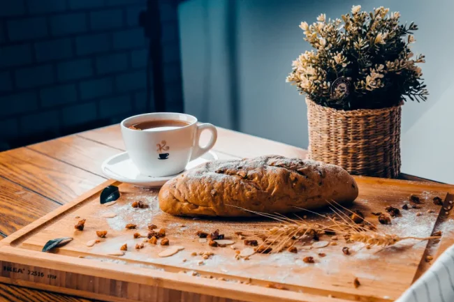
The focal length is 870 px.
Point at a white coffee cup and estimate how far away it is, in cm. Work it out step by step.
Pixel: (165, 143)
Endpoints: (125, 146), (216, 139)
Size in the image = √((216 − 125)² + (146 − 139)²) = 91 px
Real size ≈ 11.1 cm
Depth = focal length × real size / size in the image = 870 × 11.1 / 91 = 106.1 cm
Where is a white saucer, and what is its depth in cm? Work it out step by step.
Pixel: (139, 180)
Endpoints: (103, 171), (217, 157)
Size in the image = √((217 − 103)² + (171 − 157)²) = 115 px
Real size ≈ 14.4 cm
Depth = focal length × real size / size in the image = 870 × 14.4 / 115 = 108.9 cm
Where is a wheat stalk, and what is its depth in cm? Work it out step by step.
Pixel: (317, 229)
Endpoints: (240, 231), (438, 237)
Size in the image = √((438 − 240)² + (237 − 231)²) = 198 px
Real size ≈ 20.5 cm
Depth = focal length × real size / size in the image = 870 × 20.5 / 198 = 90.1 cm
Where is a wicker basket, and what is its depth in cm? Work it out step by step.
Pixel: (356, 139)
Endpoints: (308, 126), (399, 151)
Size in the image = √((399 − 308)² + (151 − 126)²) = 94 px
Real size ≈ 11.6 cm
Depth = focal length × real size / size in the image = 870 × 11.6 / 94 = 107.4 cm
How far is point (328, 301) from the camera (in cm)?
78.9
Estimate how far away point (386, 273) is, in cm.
83.0
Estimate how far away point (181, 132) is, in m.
1.04
